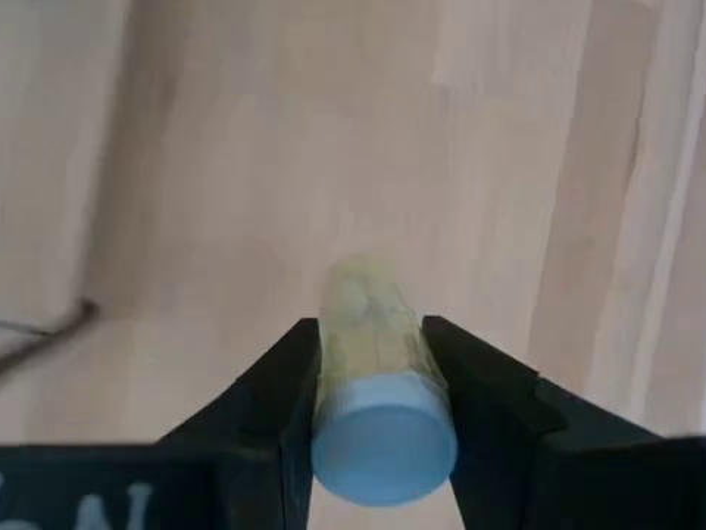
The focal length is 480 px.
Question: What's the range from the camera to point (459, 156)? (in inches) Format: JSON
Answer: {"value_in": 11.5}

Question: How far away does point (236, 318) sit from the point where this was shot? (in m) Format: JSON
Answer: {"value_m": 0.268}

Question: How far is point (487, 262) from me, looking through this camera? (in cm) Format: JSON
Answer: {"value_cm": 30.1}

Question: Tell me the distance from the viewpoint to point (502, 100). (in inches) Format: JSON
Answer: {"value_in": 11.7}

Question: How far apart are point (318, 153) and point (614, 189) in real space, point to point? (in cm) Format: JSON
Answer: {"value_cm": 19.6}

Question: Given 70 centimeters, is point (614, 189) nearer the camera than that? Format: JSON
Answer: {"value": true}

